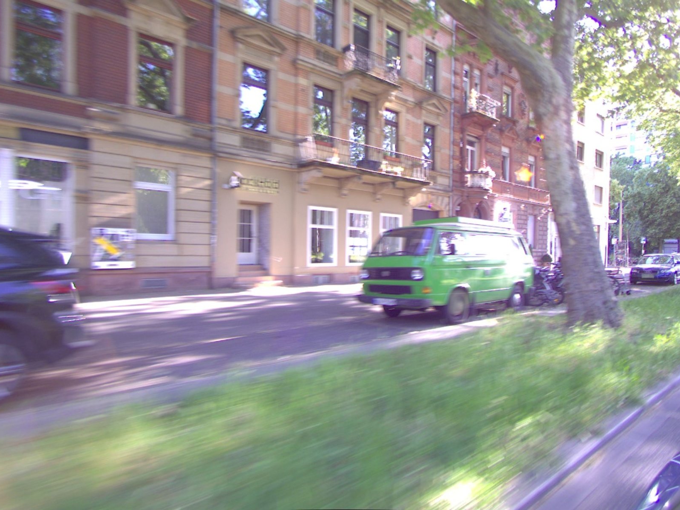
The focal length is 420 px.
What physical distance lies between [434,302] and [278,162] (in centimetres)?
890

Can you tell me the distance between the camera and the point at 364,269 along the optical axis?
28.0ft

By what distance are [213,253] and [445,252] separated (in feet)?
26.4

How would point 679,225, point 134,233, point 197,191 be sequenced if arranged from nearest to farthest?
point 134,233 → point 197,191 → point 679,225

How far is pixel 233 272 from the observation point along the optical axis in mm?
13779

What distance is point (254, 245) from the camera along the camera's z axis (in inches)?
608

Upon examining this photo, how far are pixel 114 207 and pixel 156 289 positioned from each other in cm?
244

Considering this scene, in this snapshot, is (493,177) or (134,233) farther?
(493,177)

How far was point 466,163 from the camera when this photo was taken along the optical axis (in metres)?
21.8

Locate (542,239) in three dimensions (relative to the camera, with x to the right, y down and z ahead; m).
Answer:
(13.44, -0.96, 27.82)

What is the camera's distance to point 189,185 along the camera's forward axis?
1262 centimetres

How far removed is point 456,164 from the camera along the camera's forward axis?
2144 cm

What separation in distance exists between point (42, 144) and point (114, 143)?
1.58 metres

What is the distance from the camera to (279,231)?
14852 millimetres

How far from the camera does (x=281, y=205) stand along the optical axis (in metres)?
14.9

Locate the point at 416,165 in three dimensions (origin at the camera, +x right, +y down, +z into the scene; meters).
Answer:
(3.57, -3.97, 19.51)

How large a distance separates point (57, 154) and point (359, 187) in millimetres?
10173

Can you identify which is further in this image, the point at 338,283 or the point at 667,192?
the point at 667,192

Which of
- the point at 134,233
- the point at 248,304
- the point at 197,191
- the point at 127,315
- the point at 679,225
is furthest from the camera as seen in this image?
the point at 679,225

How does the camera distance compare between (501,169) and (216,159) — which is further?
(501,169)

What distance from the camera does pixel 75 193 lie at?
10916mm

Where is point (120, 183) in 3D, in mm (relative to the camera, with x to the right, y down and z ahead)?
(-5897, -1856, 11422)

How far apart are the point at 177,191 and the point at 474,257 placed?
8725 millimetres
